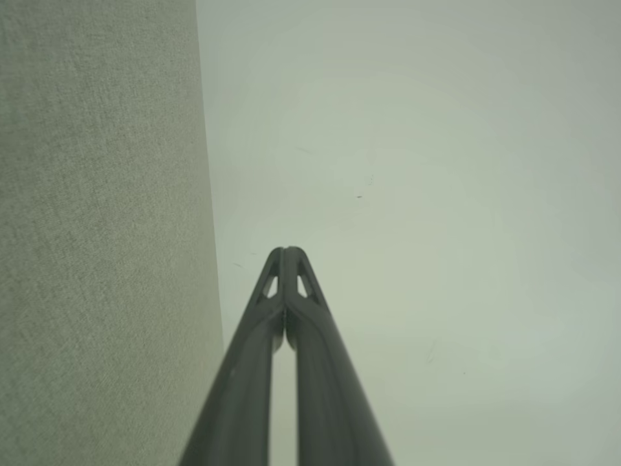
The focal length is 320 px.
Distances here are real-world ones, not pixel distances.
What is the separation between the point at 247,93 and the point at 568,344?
32.46 inches

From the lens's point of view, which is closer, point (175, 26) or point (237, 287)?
point (175, 26)

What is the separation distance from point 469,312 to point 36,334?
714 millimetres

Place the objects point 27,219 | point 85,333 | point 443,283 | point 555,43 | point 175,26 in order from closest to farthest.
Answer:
point 27,219, point 85,333, point 175,26, point 555,43, point 443,283

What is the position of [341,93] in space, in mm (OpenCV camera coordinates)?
(48, -222, 499)

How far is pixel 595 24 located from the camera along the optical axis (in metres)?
0.417

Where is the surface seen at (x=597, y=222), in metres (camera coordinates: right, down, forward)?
(0.485, -0.017, 0.560)

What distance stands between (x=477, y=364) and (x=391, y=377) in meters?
0.191

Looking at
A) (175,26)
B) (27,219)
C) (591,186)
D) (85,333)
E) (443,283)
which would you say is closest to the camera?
(27,219)

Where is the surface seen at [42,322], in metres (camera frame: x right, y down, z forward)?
(-0.106, 0.036, 0.113)

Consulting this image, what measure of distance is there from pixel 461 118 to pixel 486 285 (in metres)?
0.325

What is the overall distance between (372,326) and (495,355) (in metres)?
0.275

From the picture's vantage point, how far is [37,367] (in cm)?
11.3

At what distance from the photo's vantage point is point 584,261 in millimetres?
601

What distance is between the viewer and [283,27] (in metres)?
0.453

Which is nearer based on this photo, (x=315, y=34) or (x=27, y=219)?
(x=27, y=219)

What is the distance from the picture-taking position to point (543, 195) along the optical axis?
0.536m

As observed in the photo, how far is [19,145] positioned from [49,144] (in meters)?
0.012

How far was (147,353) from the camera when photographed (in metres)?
0.198

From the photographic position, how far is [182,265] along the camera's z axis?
0.792ft

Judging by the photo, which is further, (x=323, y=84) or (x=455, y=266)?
(x=455, y=266)

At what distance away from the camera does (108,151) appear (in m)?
0.136

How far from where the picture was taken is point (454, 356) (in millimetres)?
737
